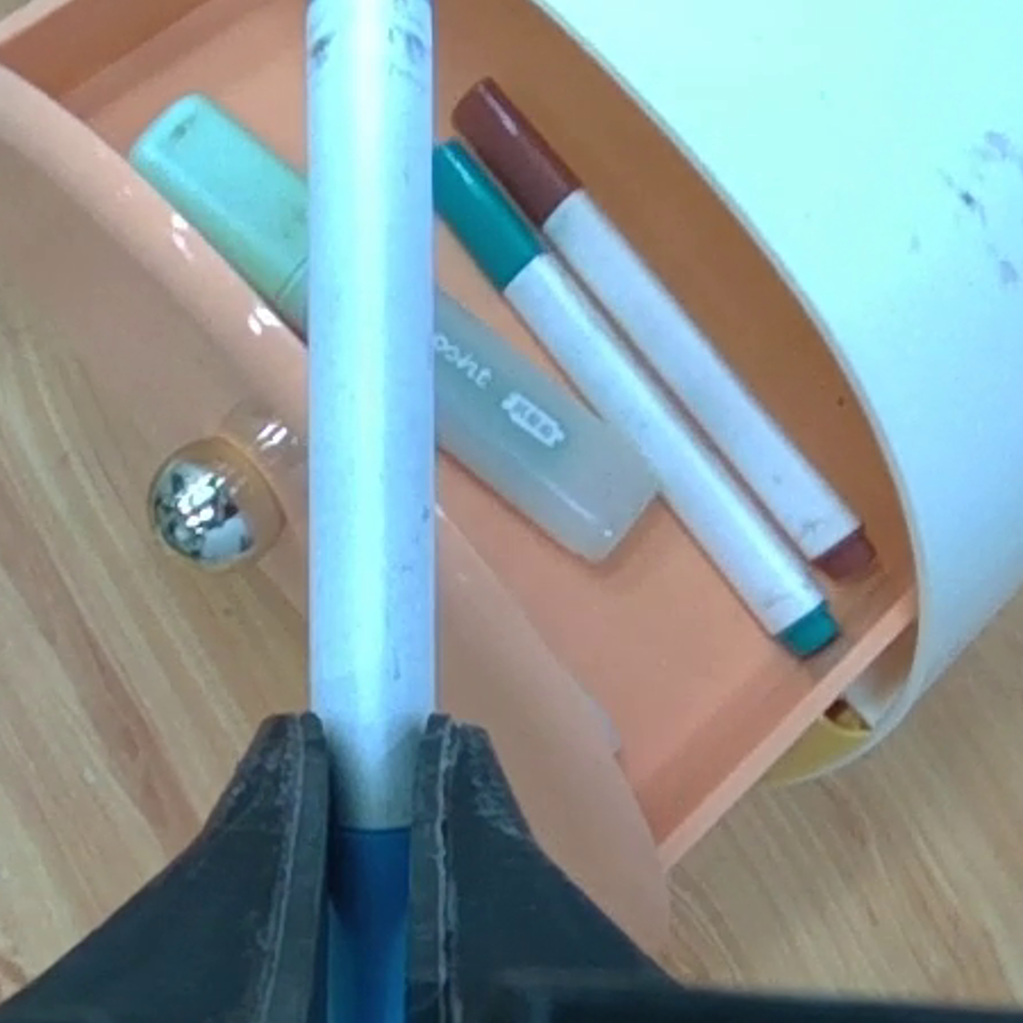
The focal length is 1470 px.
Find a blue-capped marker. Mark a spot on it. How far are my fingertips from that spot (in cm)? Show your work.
Where the fingertips would meet: pixel (359, 755), depth ~ 14.9 cm
Blue-capped marker: pixel (369, 19), depth ~ 15.1 cm
Ahead = object depth - fingertip depth = 15.1 - 14.9 = 0.2 cm
Right of the fingertips ~ 0.1 cm
Down from the fingertips ~ -7.6 cm
Straight-line distance = sqrt(ahead**2 + right**2 + down**2) = sqrt(0.2**2 + 0.1**2 + (-7.6)**2) = 7.6 cm
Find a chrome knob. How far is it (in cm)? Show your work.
Location: (217, 514)
Edge pixels: (176, 452), (246, 558)
Apparent span = sqrt((246 - 176)**2 + (558 - 452)**2) = 127 px
Real span ~ 2.1 cm
Depth = focal length * real span / apparent span = 1470 * 2.1 / 127 = 24.3 cm
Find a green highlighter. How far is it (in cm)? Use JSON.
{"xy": [521, 435], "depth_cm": 27.1}
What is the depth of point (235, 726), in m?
0.445
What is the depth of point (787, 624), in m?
0.277
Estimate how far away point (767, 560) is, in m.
0.278
